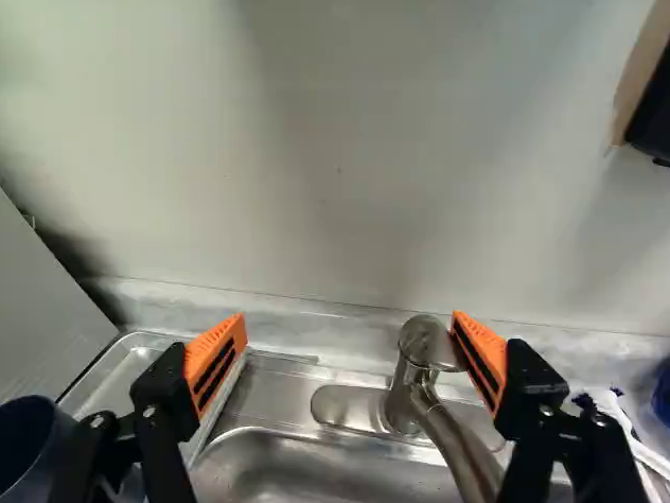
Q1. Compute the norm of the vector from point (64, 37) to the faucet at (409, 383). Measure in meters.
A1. 0.484

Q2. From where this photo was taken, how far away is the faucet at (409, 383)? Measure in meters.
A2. 0.254

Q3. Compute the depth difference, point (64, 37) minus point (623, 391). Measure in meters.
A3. -0.074

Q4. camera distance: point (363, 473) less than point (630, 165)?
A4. no

